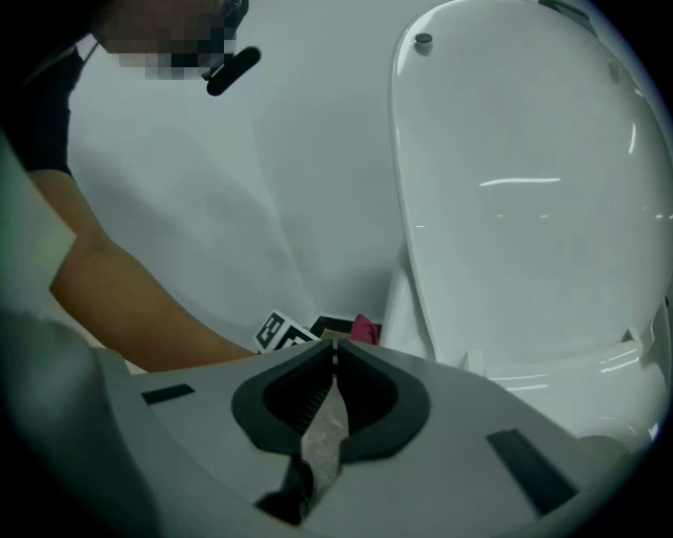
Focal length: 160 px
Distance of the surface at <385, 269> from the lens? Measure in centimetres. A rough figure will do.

51 cm

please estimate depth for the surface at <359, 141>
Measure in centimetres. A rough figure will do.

36 cm

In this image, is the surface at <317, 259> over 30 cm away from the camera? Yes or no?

yes

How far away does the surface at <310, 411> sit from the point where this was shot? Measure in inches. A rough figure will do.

3 in

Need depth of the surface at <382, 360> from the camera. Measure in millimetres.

74 mm

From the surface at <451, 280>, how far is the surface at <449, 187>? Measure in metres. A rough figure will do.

0.07 m

